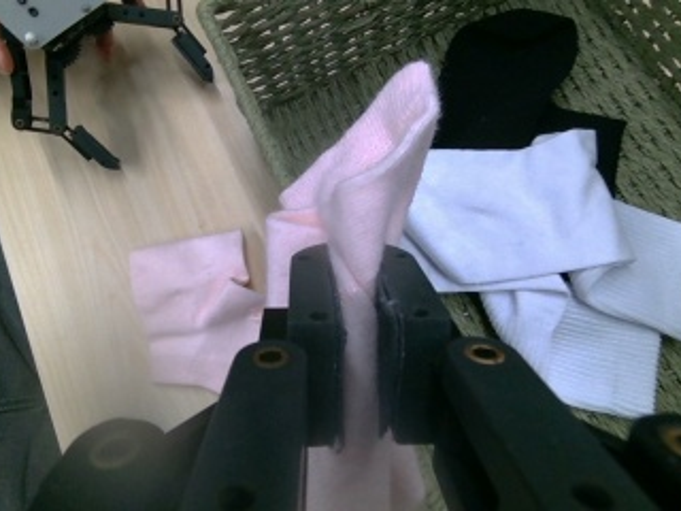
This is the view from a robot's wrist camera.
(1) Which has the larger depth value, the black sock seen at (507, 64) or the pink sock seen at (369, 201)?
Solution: The black sock
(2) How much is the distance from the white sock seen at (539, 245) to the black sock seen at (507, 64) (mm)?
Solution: Approximately 128 millimeters
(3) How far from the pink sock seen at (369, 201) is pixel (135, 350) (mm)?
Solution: Approximately 274 millimeters
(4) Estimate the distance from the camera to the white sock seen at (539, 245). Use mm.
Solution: Approximately 264 millimeters
